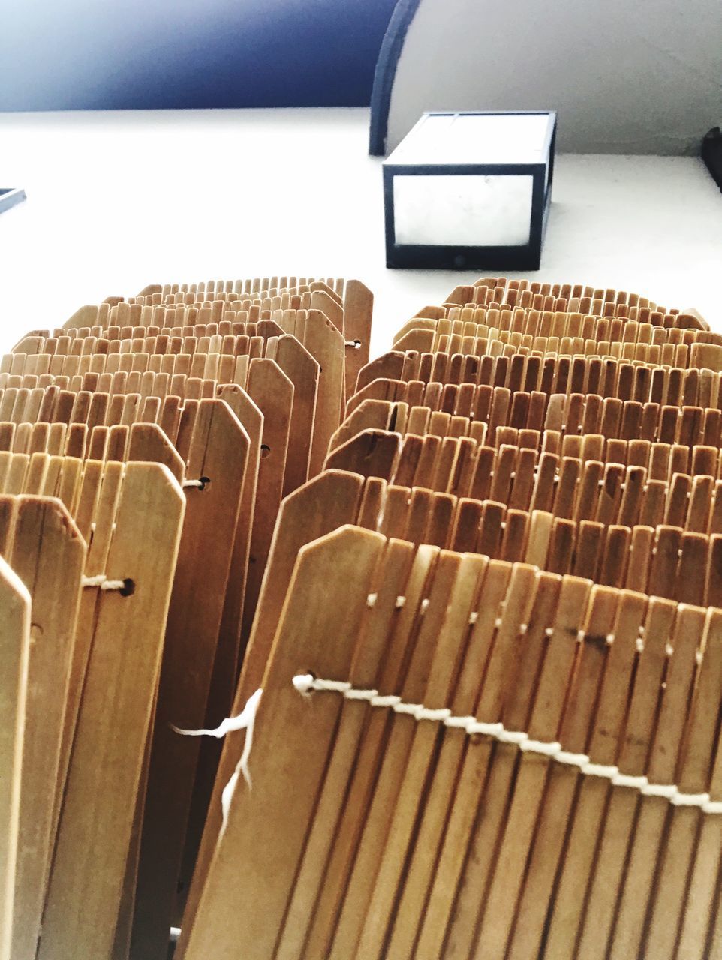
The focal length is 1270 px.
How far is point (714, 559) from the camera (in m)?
0.754
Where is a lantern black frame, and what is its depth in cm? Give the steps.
Position in the image: (461, 170)
Endpoints: (387, 256), (552, 164)
Size in pixels = √((552 - 387)² + (256 - 164)²) = 189 px
Actual size ≈ 24.0 cm
Distance = focal length · actual size / size in pixels = 1270 · 24.0 / 189 = 161.3 cm
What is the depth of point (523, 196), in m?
1.567
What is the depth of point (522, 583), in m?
0.744
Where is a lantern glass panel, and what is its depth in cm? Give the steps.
Position in the image: (463, 209)
Endpoints: (394, 209), (531, 210)
Size in pixels = √((531 - 394)² + (210 - 209)²) = 137 px
Actual size ≈ 17.2 cm
Distance = focal length · actual size / size in pixels = 1270 · 17.2 / 137 = 159.4 cm
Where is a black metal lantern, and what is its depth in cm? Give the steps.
Position in the image: (470, 191)
Endpoints: (387, 249), (556, 126)
Size in pixels = √((556 - 387)² + (249 - 126)²) = 209 px
Actual size ≈ 26.3 cm
Distance = focal length · actual size / size in pixels = 1270 · 26.3 / 209 = 159.8 cm
